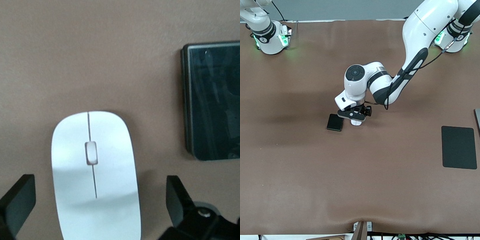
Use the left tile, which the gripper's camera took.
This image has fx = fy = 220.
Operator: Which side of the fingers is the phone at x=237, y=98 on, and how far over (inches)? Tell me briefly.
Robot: Measured sideways from the fingers, the position of the phone at x=237, y=98 is 3.8 in right.
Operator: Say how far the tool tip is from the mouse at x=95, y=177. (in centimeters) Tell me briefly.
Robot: Measured at the fingertips, my distance to the mouse at x=95, y=177 is 2.3 cm.
